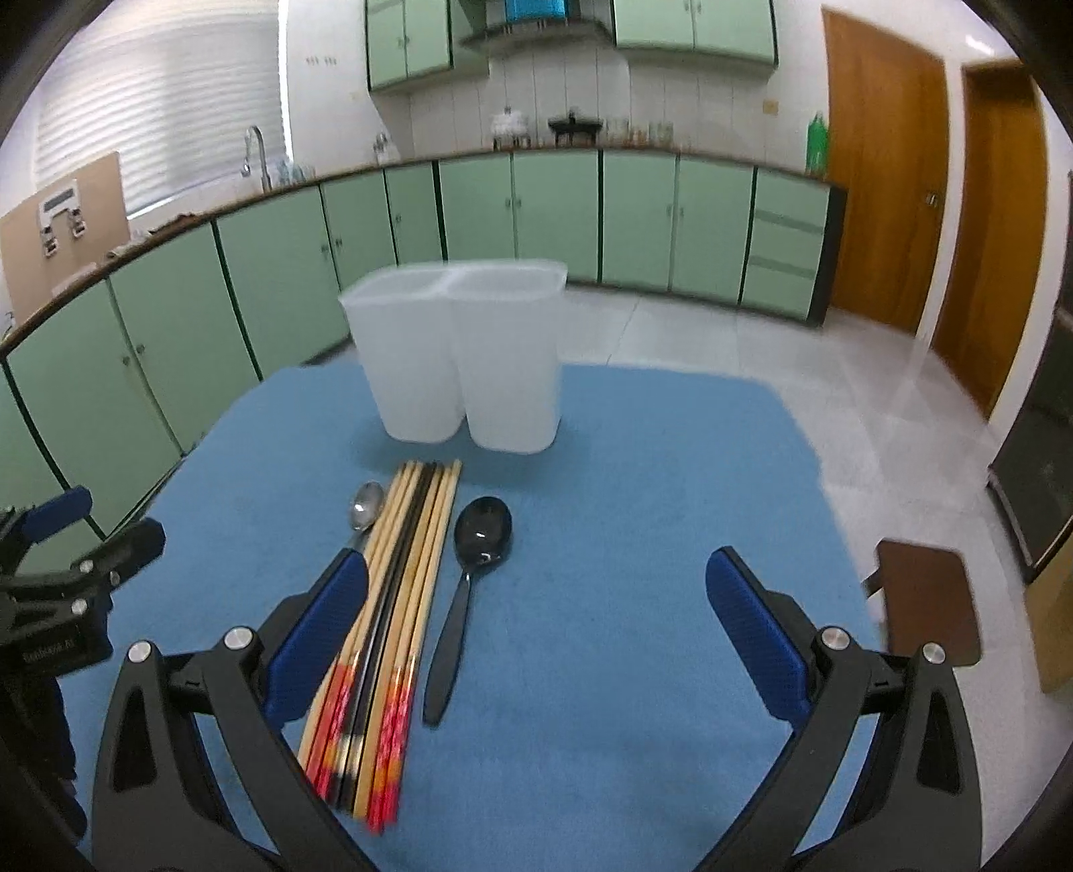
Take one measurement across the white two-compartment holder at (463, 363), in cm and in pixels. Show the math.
True span: about 13.9 cm
Edge pixels: (446, 440), (454, 261)
Apparent span = sqrt((454 - 446)^2 + (440 - 261)^2) = 179 px
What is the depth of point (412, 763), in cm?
14.1
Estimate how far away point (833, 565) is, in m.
0.209
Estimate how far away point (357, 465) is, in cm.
30.2
